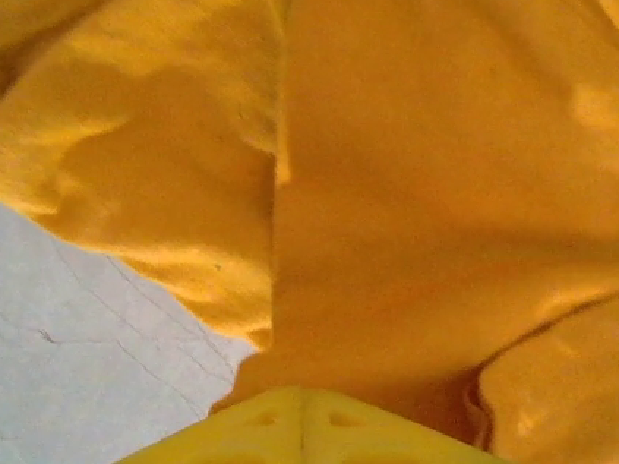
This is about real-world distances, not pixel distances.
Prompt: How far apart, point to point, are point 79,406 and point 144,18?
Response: About 11.9 cm apart.

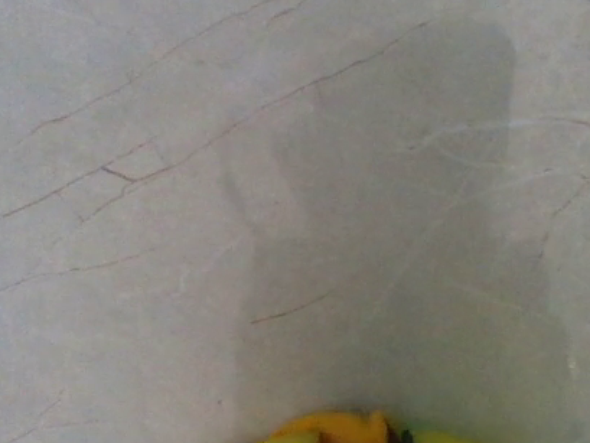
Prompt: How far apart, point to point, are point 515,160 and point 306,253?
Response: About 3.4 cm apart.

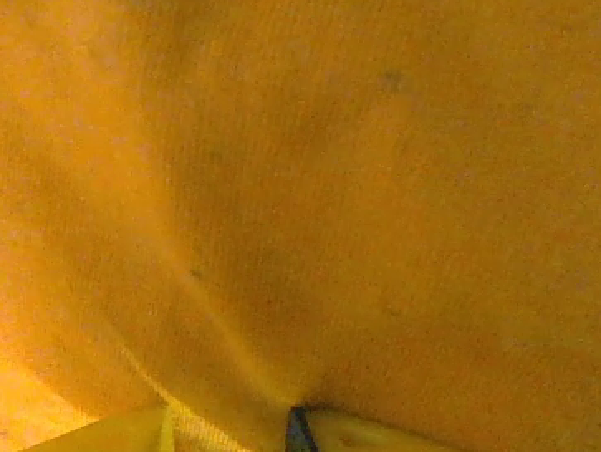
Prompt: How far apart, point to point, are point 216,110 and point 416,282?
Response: About 3.0 cm apart.

